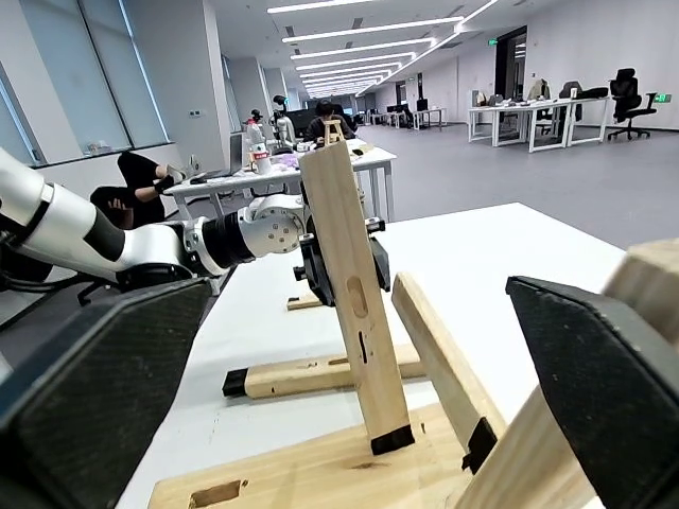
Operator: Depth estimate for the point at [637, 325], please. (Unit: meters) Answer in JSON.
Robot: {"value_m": 0.059}
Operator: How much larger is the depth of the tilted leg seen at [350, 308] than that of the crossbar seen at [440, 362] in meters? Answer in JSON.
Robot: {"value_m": 0.053}
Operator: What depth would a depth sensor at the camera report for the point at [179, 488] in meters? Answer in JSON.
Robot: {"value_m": 0.248}
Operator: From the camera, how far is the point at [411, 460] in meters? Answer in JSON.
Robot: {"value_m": 0.250}
